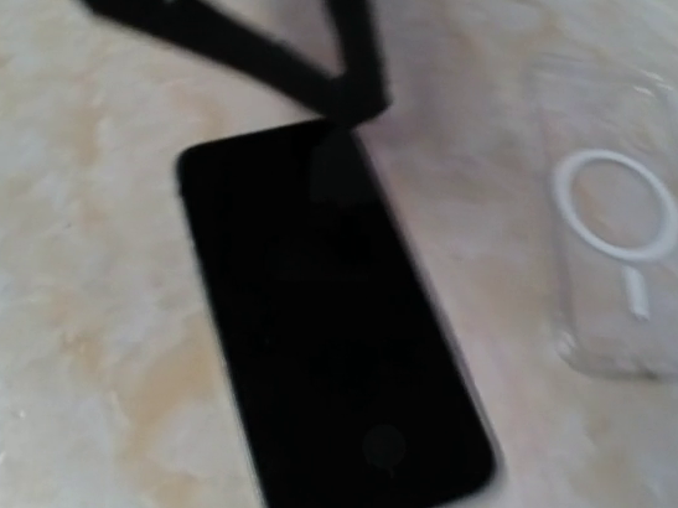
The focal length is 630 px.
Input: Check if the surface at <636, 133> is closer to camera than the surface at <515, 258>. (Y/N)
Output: N.
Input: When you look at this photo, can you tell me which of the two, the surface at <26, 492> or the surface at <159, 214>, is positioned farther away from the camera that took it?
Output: surface at <159, 214>
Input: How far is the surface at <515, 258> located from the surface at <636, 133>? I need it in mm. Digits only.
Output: 102
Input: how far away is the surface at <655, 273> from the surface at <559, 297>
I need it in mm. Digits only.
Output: 46
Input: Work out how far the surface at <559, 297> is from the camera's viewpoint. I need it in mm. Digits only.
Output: 221
